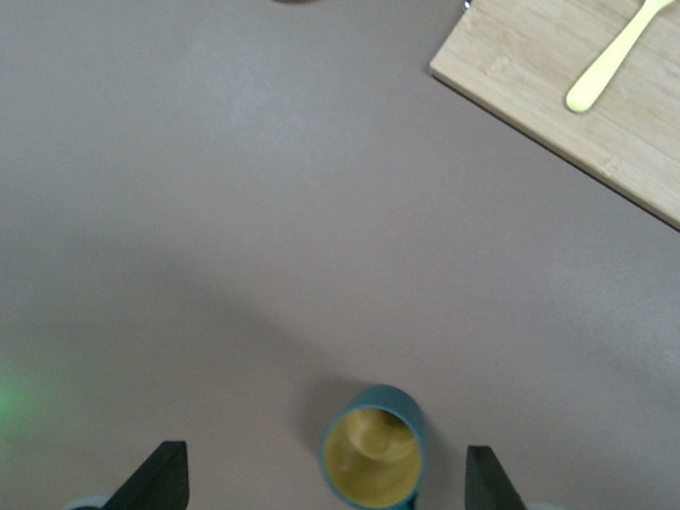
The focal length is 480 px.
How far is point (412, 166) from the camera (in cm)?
45.2
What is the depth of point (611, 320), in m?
0.42
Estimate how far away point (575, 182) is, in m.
0.43
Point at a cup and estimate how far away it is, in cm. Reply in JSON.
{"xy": [371, 450], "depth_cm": 45.8}
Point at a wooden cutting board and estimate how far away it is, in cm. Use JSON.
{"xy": [662, 137], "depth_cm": 40.5}
